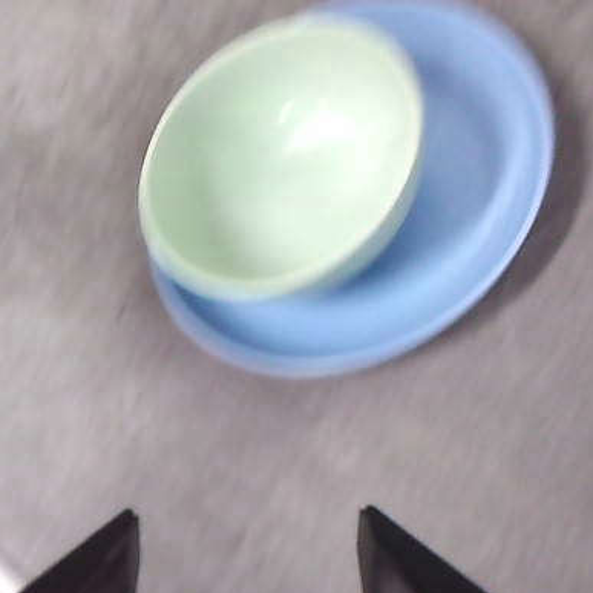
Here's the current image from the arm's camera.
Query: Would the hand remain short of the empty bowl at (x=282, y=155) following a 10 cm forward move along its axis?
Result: yes
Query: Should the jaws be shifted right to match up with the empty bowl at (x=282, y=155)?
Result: yes
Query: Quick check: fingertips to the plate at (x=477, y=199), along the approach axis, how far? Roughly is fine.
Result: about 22 cm
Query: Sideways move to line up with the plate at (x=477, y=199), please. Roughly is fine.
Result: 11 cm to the right
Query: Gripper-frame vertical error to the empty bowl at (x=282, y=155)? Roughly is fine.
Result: 4 cm up
